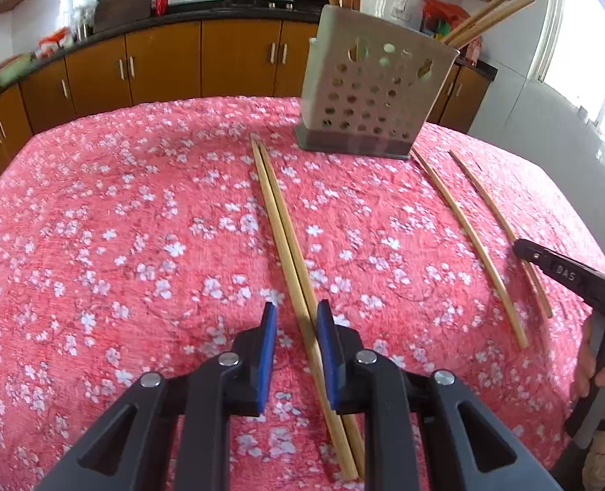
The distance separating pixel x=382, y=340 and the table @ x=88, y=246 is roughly 200 mm.
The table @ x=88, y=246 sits 133 mm from the camera.
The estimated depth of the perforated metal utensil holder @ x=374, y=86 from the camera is 191 mm.
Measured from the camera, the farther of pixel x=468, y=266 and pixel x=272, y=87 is pixel x=272, y=87.
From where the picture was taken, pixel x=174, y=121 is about 248 mm away.
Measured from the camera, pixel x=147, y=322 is 115 mm away.
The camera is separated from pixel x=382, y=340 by 132 mm.
